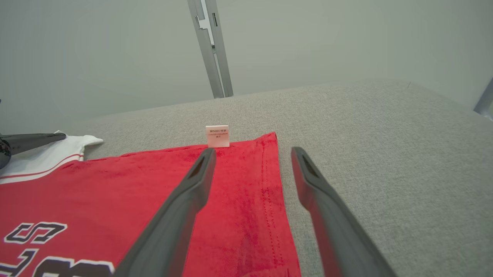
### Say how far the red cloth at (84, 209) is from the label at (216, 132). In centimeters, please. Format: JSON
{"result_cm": 16.1}

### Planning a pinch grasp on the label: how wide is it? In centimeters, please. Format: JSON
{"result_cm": 2.6}

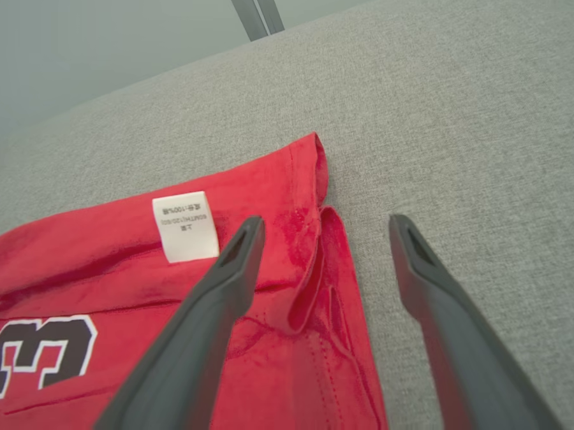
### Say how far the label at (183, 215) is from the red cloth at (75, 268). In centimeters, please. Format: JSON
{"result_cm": 8.0}

